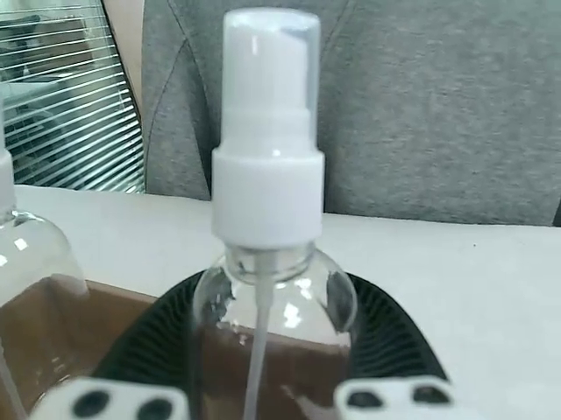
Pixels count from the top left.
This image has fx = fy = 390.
Find the depth of point (371, 261).
a: 2.9 centimetres
b: 27.9 centimetres
c: 6.2 centimetres
d: 13.1 centimetres

b: 27.9 centimetres

What is the distance between point (531, 311) and point (50, 71), measured point to point?
a: 99.2 centimetres
b: 25.5 centimetres
c: 195.9 centimetres
d: 50.3 centimetres

a: 99.2 centimetres

camera to point (465, 298) distance pls
a: 24.2 centimetres
b: 48.8 centimetres

a: 24.2 centimetres

Where along the depth axis is point (50, 71), counting from the camera?
a: 46.8 centimetres
b: 87.0 centimetres

b: 87.0 centimetres

farther from camera: point (209, 153) than point (70, 329)?
a: No
b: Yes

b: Yes

